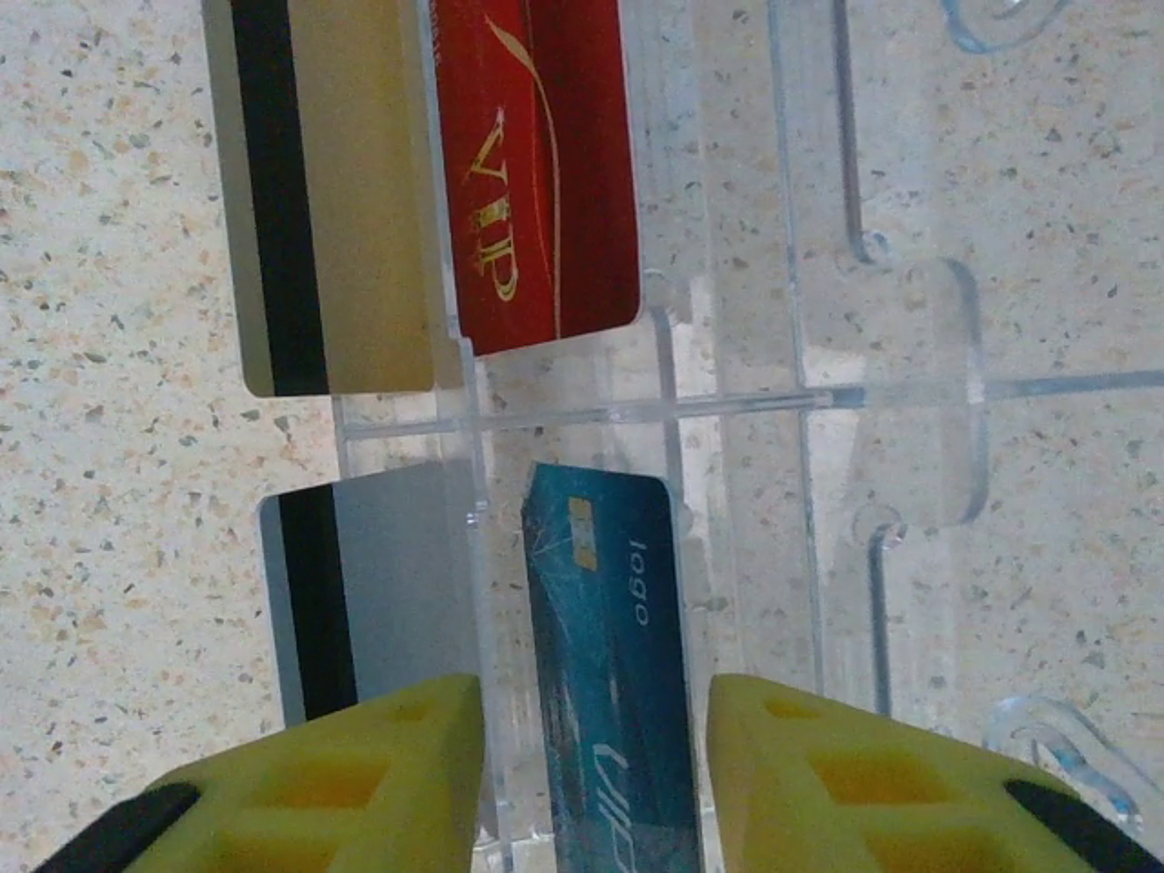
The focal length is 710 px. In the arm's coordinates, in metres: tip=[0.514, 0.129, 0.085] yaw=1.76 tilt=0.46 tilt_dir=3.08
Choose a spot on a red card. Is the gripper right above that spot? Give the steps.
Red card: at (546, 173)
Going straight down, the gripper lands at: (582, 669)
Offset right in the image ≈ -0.005 m
Offset up in the image ≈ 0.072 m
Image right, in the arm's axes = (cos(yaw), sin(yaw)) = (cos(1.76), sin(1.76)) = (-0.188, 0.982)
Image up, in the arm's axes = (-sin(yaw), cos(yaw)) = (-0.982, -0.188)
Move = offset right × image right + offset up × image up = -0.005 × (-0.188, 0.982) + 0.072 × (-0.982, -0.188) = (-0.070, -0.018) m
Goal = tip + move = (0.514, 0.129) + (-0.070, -0.018) = (0.444, 0.111) m
Distance to move = √((-0.070)² + (-0.018)²) = 0.072 m
Lined up (within 0.02 m)? 0.072 ≥ 0.02, so no
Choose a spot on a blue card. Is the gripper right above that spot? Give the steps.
Blue card: at (610, 655)
Going straight down, the gripper lands at: (582, 669)
Offset right in the image ≈ 0.004 m
Offset up in the image ≈ 0.003 m
Image right, in the arm's axes = (cos(yaw), sin(yaw)) = (cos(1.76), sin(1.76)) = (-0.188, 0.982)
Image up, in the arm's axes = (-sin(yaw), cos(yaw)) = (-0.982, -0.188)
Move = offset right × image right + offset up × image up = 0.004 × (-0.188, 0.982) + 0.003 × (-0.982, -0.188) = (-0.004, 0.003) m
Goal = tip + move = (0.514, 0.129) + (-0.004, 0.003) = (0.510, 0.132) m
Distance to move = √((-0.004)² + 0.003²) = 0.005 m
Lined up (within 0.02 m)? 0.005 < 0.02, so yes
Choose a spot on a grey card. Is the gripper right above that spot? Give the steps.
Grey card: at (364, 601)
Going straight down, the gripper lands at: (582, 669)
Offset right in the image ≈ -0.036 m
Offset up in the image ≈ 0.007 m
Image right, in the arm's axes = (cos(yaw), sin(yaw)) = (cos(1.76), sin(1.76)) = (-0.188, 0.982)
Image up, in the arm's axes = (-sin(yaw), cos(yaw)) = (-0.982, -0.188)
Move = offset right × image right + offset up × image up = -0.036 × (-0.188, 0.982) + 0.007 × (-0.982, -0.188) = (0.000, -0.037) m
Goal = tip + move = (0.514, 0.129) + (0.000, -0.037) = (0.514, 0.092) m
Distance to move = √(0.000² + (-0.037)²) = 0.037 m
Lined up (within 0.02 m)? 0.037 ≥ 0.02, so no
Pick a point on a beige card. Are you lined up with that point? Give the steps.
Beige card: at (328, 200)
Going straight down, the gripper lands at: (582, 669)
Offset right in the image ≈ -0.041 m
Offset up in the image ≈ 0.076 m
Image right, in the arm's axes = (cos(yaw), sin(yaw)) = (cos(1.76), sin(1.76)) = (-0.188, 0.982)
Image up, in the arm's axes = (-sin(yaw), cos(yaw)) = (-0.982, -0.188)
Move = offset right × image right + offset up × image up = -0.041 × (-0.188, 0.982) + 0.076 × (-0.982, -0.188) = (-0.067, -0.055) m
Goal = tip + move = (0.514, 0.129) + (-0.067, -0.055) = (0.447, 0.074) m
Distance to move = √((-0.067)² + (-0.055)²) = 0.087 m
Lined up (within 0.02 m)? 0.087 ≥ 0.02, so no
